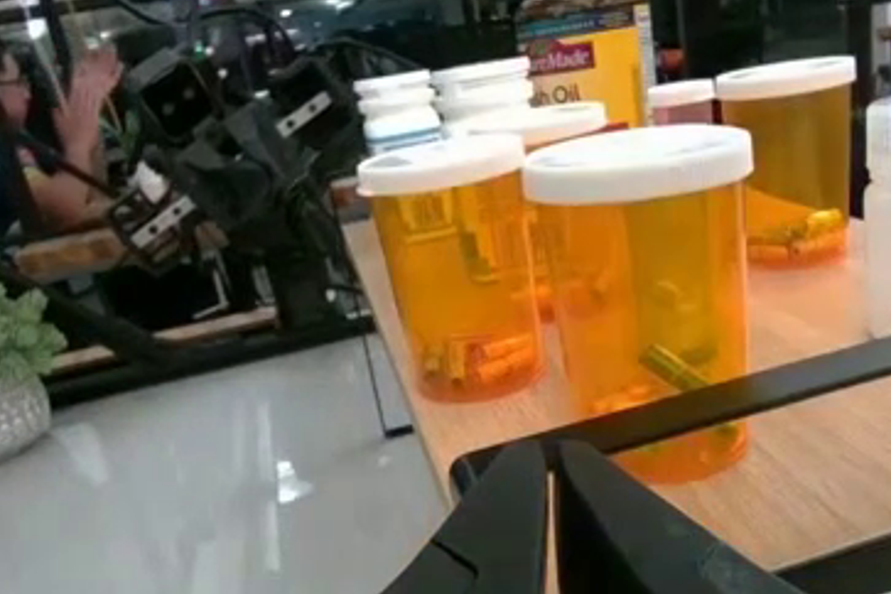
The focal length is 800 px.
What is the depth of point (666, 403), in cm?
17.4
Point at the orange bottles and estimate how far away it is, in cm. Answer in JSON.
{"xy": [641, 293], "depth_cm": 17.2}
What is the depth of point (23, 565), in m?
0.470
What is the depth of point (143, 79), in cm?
52.5
